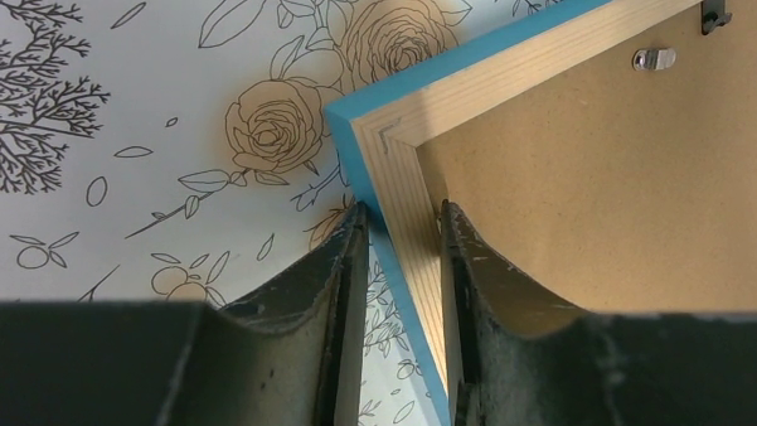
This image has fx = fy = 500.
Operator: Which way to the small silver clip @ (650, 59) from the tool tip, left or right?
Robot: I'd say right.
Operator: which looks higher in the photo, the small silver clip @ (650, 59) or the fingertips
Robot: The small silver clip @ (650, 59) is higher in the photo.
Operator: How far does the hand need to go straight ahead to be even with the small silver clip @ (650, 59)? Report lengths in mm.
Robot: 60 millimeters forward.
